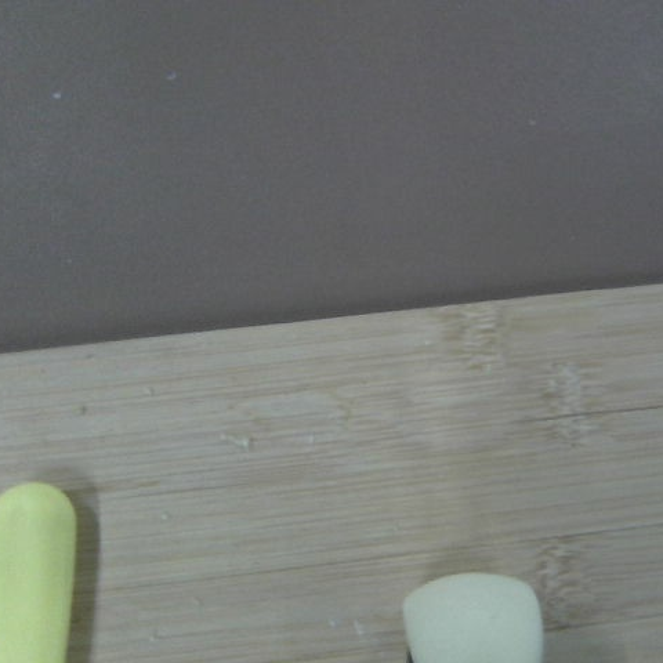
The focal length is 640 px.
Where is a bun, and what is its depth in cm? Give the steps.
Pixel: (475, 622)
Edges: (404, 618), (542, 618)
Size in pixels = 542 - 404 = 138 px
Real size: about 3.2 cm
Depth = focal length * real size / size in pixels = 640 * 3.2 / 138 = 14.8 cm
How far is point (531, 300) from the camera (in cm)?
17.9
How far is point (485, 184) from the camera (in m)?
0.199
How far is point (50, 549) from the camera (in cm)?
15.9
